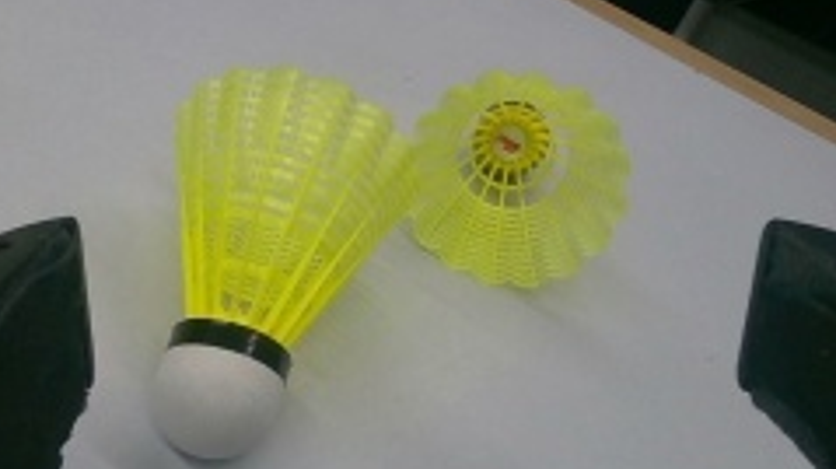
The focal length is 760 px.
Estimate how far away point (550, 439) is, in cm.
19.3
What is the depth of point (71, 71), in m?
0.26
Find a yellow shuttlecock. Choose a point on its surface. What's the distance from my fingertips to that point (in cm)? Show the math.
Where the fingertips would meet: pixel (408, 247), depth ≈ 11.2 cm
Yellow shuttlecock: pixel (292, 152), depth ≈ 17.4 cm
Forward = object depth - fingertip depth = 17.4 - 11.2 = 6.2 cm
Right of the fingertips ≈ -2.2 cm
Down from the fingertips ≈ -1.8 cm
Total distance = √(forward² + right² + down²) = √(6.2² + (-2.2)² + (-1.8)²) = 6.8 cm
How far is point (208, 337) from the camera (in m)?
0.15
